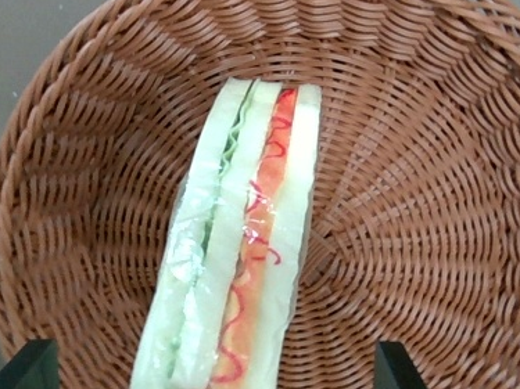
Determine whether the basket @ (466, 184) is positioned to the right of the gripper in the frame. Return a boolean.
True

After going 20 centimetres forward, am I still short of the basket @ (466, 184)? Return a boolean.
False

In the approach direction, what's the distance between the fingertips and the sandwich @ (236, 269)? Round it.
About 4 centimetres.

